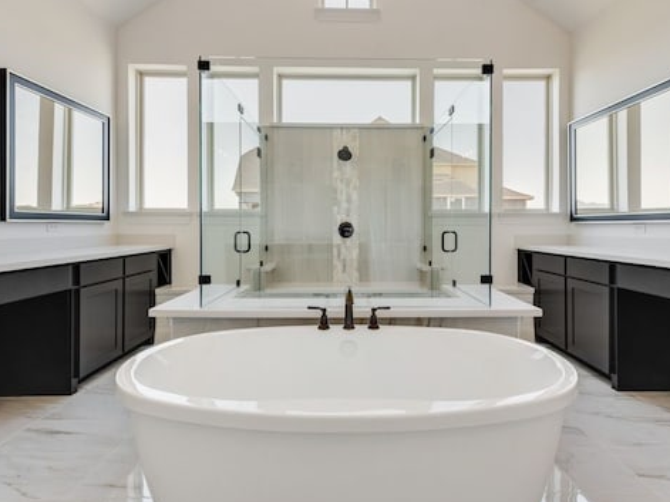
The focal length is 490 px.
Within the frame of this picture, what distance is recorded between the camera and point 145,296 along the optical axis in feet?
13.2

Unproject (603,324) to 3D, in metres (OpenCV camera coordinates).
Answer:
(1.72, 0.47, 3.11)

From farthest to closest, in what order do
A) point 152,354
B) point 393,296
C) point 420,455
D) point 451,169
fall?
point 451,169 → point 393,296 → point 152,354 → point 420,455

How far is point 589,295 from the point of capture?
10.7 feet

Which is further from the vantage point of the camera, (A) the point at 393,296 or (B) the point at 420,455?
(A) the point at 393,296

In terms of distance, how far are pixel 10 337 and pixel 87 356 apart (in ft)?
1.43

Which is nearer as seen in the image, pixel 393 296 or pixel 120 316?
pixel 393 296

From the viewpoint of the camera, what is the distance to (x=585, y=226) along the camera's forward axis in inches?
166

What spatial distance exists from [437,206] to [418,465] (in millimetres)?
2384

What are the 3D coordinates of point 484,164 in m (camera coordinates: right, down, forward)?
(0.93, -0.54, 3.03)

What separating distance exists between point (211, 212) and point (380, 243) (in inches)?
48.7

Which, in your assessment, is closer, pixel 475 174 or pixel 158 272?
pixel 475 174

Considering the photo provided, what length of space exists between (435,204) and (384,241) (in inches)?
18.0

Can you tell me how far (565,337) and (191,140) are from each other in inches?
141

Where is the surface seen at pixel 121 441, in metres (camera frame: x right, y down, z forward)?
(-1.02, 0.91, 2.41)

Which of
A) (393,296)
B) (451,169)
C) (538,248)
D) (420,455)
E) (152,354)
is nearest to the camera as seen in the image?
(420,455)

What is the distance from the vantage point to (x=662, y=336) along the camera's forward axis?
3.06 m

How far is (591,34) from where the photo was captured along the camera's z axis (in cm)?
409

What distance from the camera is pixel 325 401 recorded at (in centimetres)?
224

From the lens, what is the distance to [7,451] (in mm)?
2302

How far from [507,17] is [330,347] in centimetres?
368

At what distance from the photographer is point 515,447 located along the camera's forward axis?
1.37 metres

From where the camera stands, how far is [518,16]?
437cm
